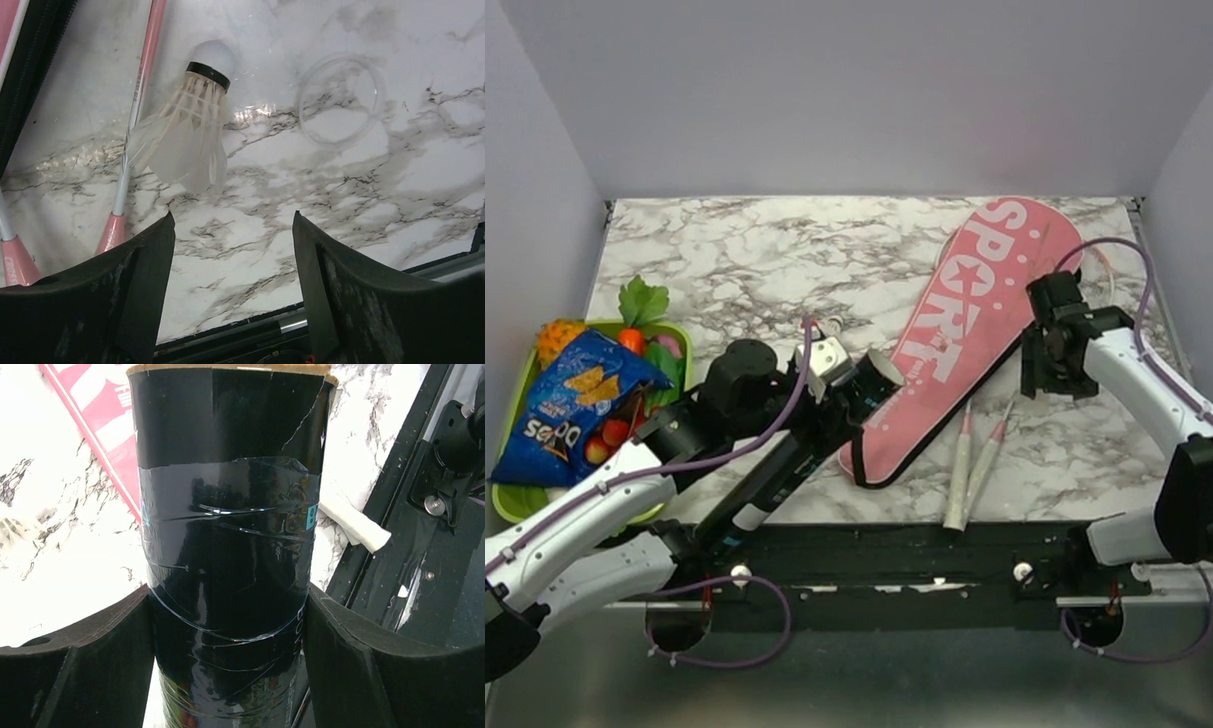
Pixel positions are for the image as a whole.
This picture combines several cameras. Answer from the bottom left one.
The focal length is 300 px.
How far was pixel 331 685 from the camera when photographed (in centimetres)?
9.7

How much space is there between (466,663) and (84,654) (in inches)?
3.16

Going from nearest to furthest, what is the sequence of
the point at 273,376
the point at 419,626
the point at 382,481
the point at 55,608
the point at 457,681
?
the point at 457,681
the point at 273,376
the point at 55,608
the point at 419,626
the point at 382,481

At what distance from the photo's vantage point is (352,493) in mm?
394

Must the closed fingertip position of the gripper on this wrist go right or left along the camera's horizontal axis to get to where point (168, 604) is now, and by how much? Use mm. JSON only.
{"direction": "left", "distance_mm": 20}

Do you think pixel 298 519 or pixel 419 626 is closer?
pixel 298 519

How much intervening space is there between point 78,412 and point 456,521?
50.1 cm

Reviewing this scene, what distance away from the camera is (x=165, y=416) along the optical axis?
0.260ft

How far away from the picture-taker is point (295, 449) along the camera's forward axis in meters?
0.08

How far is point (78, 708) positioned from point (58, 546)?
0.30m

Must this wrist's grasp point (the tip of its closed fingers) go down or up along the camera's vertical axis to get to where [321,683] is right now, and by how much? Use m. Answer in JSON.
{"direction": "down", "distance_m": 0.032}

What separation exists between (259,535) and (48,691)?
0.06 m

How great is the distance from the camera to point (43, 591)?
309mm

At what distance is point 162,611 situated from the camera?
108 mm

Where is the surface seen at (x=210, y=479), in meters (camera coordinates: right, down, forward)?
(-0.009, -0.019, 0.082)

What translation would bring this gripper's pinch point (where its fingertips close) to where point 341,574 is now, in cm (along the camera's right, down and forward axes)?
(12.6, 1.2, 21.5)

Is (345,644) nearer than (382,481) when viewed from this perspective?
Yes

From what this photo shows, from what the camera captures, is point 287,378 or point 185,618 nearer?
point 287,378

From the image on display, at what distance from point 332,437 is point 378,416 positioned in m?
0.09

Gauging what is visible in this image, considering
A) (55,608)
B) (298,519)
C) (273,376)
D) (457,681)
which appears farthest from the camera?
(55,608)

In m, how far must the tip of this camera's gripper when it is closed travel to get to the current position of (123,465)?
0.25

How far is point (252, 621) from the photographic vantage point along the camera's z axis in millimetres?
100

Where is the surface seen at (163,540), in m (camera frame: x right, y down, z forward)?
(-0.026, -0.003, 0.096)

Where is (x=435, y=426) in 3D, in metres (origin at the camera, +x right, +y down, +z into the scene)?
(0.290, -0.188, 0.446)

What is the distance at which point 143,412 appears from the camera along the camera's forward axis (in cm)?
8.5

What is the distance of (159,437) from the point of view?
0.272 feet

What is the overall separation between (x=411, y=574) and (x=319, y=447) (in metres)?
0.35
